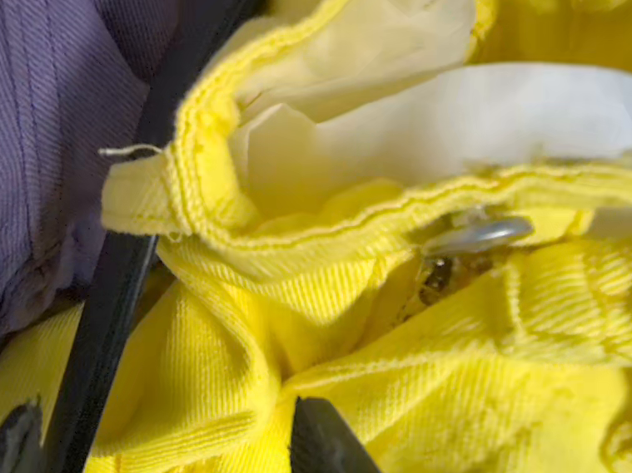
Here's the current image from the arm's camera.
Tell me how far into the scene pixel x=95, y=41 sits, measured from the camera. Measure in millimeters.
Roughly 112 mm.
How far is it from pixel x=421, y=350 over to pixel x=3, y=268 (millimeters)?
Roughly 89 mm.
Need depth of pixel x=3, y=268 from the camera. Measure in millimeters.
Roughly 112 mm.
